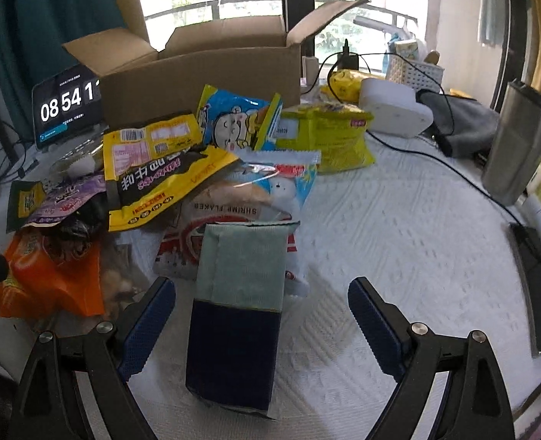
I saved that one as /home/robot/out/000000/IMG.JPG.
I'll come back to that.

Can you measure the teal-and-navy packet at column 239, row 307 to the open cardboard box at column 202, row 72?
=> approx. 245mm
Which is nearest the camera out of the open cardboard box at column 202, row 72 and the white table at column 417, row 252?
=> the white table
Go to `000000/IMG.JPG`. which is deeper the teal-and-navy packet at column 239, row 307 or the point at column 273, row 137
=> the point at column 273, row 137
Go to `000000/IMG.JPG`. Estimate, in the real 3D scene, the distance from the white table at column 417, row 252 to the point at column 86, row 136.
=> approx. 598mm
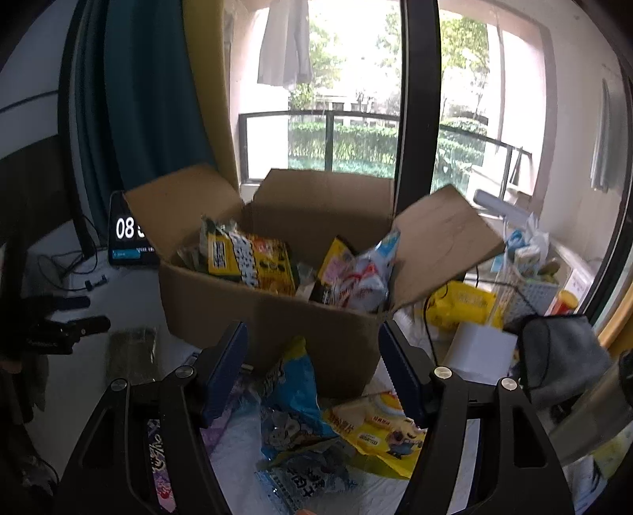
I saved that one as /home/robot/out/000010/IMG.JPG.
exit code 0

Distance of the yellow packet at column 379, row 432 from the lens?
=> approx. 153mm
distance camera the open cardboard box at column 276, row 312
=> approx. 221mm
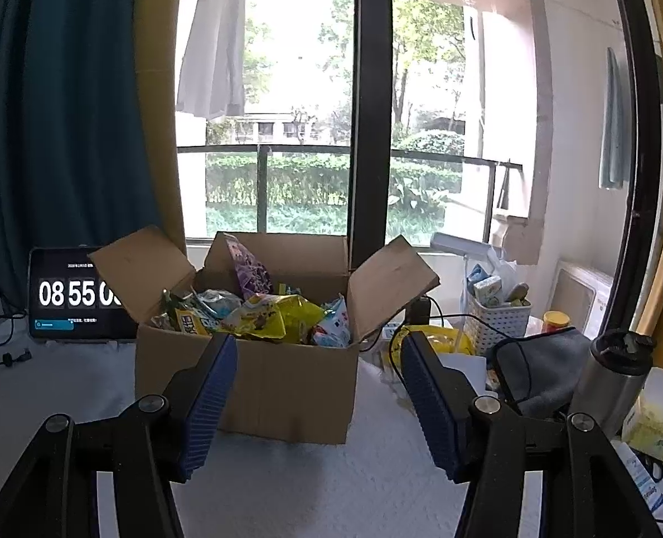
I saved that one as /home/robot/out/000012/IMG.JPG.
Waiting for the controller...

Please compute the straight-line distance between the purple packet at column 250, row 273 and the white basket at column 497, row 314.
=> approx. 400mm
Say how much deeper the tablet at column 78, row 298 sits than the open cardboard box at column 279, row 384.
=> approx. 139mm
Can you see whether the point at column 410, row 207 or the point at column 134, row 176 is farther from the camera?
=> the point at column 410, row 207
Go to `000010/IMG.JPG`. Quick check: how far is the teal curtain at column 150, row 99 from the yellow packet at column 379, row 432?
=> approx. 638mm
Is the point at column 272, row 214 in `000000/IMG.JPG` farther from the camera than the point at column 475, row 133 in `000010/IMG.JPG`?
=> nope
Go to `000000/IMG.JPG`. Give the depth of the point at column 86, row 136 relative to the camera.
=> approx. 373mm
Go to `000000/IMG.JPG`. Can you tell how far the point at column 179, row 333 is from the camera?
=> approx. 142mm
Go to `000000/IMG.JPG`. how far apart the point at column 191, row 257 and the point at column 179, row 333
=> approx. 55mm
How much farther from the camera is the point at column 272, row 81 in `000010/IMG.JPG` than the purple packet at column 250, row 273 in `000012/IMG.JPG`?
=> 499mm
